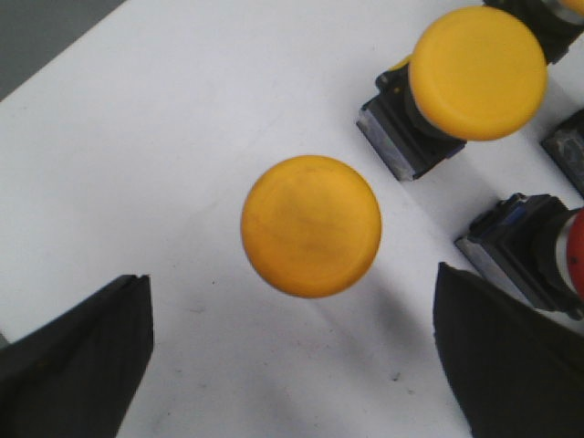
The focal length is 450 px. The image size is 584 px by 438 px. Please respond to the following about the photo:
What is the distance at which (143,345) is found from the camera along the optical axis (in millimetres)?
107

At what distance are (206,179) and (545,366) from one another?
0.487 ft

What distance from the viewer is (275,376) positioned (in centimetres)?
18.7

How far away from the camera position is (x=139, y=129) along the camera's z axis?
19.5 cm

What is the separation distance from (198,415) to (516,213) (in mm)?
149

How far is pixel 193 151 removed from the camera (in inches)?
7.68

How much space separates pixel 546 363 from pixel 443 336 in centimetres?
3.9

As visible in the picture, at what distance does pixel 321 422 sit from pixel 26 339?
14.1 cm

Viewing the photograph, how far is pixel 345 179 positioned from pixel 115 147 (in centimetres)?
11.7

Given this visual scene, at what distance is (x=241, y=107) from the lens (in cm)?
19.8

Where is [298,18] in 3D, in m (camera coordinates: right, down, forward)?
(0.003, -0.082, 0.204)

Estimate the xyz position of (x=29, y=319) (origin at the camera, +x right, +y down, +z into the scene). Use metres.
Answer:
(-0.107, 0.049, 0.184)

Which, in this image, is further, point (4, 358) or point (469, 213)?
point (469, 213)

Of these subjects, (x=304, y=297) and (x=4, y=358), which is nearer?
(x=4, y=358)

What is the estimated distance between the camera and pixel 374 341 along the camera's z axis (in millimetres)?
190

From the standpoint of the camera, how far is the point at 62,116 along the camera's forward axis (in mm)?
194

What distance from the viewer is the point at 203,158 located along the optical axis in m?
0.195

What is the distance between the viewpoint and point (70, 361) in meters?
0.075

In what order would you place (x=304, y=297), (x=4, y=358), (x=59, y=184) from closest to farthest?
(x=4, y=358) → (x=304, y=297) → (x=59, y=184)

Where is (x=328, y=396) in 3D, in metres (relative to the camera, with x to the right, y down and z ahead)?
(0.015, 0.082, 0.187)

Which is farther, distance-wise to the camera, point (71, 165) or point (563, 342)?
point (71, 165)

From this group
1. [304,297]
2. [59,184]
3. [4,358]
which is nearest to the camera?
[4,358]

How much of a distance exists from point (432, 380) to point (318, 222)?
11.3 cm
